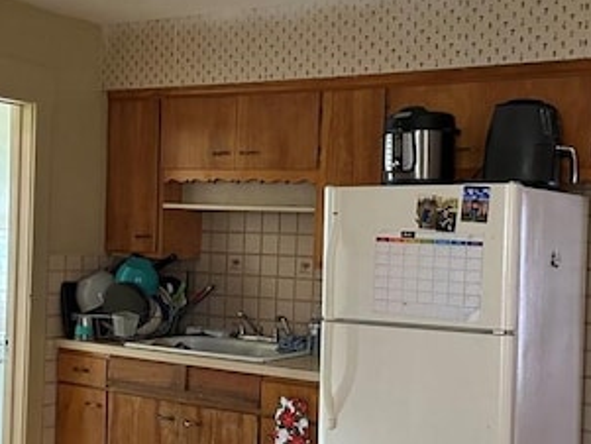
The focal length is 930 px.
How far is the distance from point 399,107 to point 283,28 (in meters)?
0.65

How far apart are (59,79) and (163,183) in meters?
0.65

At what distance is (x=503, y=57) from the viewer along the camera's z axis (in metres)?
3.33

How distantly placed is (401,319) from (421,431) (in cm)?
37

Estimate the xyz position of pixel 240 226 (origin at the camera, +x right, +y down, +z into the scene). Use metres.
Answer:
(-0.26, 0.03, 4.53)

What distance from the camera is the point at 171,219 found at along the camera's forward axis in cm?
443

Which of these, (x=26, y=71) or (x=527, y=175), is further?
(x=26, y=71)

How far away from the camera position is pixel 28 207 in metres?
4.21

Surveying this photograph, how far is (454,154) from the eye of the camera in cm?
339

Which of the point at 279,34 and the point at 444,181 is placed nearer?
the point at 444,181

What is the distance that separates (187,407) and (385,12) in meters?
1.79

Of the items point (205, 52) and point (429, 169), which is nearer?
point (429, 169)

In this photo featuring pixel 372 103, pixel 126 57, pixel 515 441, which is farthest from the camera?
pixel 126 57

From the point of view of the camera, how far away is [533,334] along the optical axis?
291 cm

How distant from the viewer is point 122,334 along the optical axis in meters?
4.25

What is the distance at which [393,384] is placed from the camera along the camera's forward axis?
3006mm

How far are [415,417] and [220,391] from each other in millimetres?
1058

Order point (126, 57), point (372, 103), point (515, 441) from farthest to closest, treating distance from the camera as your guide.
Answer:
1. point (126, 57)
2. point (372, 103)
3. point (515, 441)

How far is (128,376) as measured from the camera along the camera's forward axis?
4.08m

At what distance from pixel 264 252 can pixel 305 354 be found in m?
0.67

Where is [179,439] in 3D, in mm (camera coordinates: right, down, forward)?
(-483, 909, 3885)

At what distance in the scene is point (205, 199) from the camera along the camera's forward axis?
14.1ft

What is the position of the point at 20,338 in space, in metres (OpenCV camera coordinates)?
(-1.23, 0.53, 4.26)
